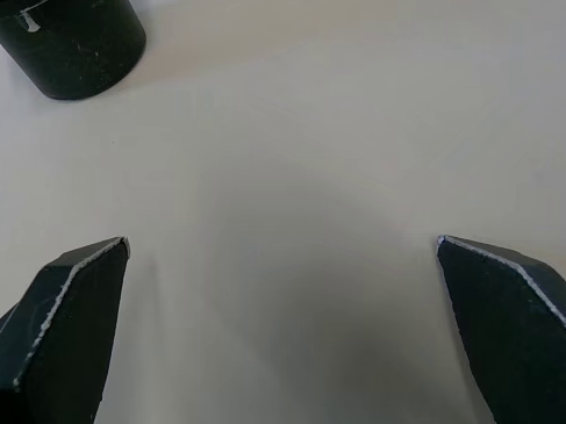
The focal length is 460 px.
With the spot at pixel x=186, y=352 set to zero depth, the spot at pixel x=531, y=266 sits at -2.6 cm.
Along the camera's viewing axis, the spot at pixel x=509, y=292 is 7.7 cm out.
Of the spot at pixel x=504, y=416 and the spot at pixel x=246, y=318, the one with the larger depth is the spot at pixel x=246, y=318.
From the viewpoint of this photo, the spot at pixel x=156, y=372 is 10.1 cm away.
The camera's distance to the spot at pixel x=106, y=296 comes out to 8.5 cm.
